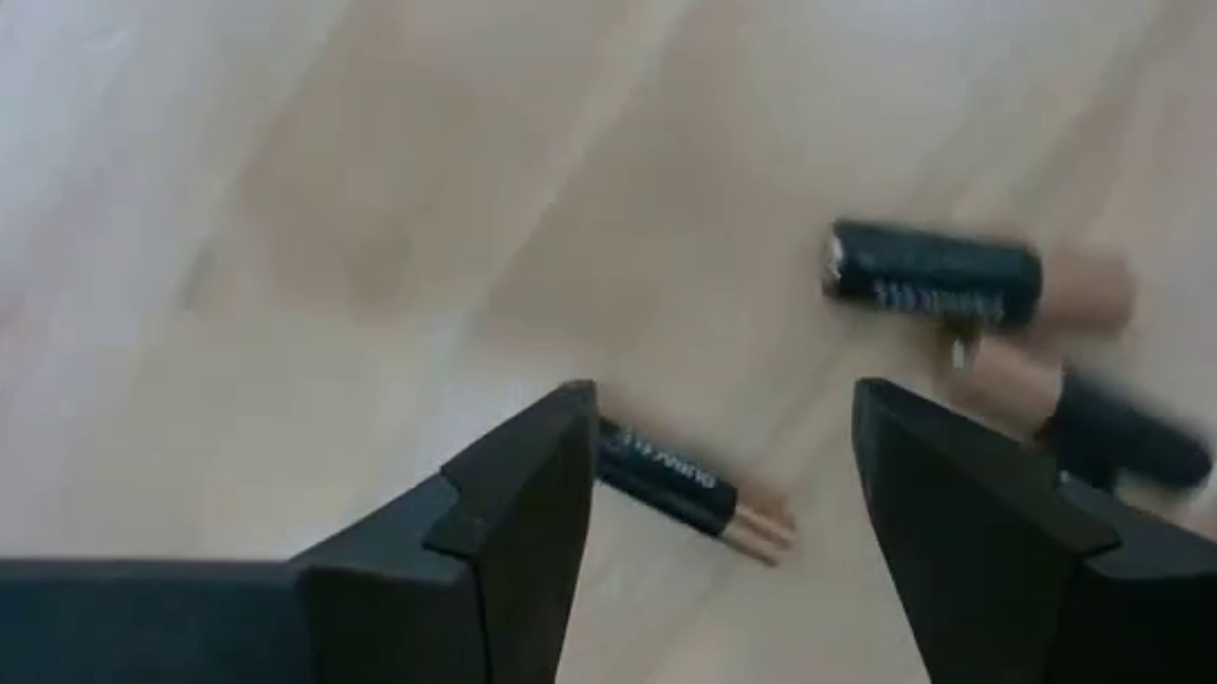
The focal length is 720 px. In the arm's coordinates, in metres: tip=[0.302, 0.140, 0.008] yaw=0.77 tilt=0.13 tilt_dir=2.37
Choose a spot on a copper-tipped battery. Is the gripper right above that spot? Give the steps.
Copper-tipped battery: pixel (999, 284)
Where the gripper would land: (725, 364)
Error right in the image: about 0.044 m
Error up in the image: about 0.018 m
Image right, in the arm's axes = (cos(yaw), sin(yaw)) = (cos(0.77), sin(0.77)) = (0.718, 0.696)
Image up, in the arm's axes = (-sin(yaw), cos(yaw)) = (-0.696, 0.718)
Move = error right * image right + error up * image up = 0.044 * (0.718, 0.696) + 0.018 * (-0.696, 0.718) = (0.019, 0.044) m
New position = tip + move = (0.302, 0.140) + (0.019, 0.044) = (0.321, 0.184) m
Length of the move = sqrt(0.019^2 + 0.044^2) = 0.048 m
Lined up (within 0.02 m)? 0.048 >= 0.02, so no
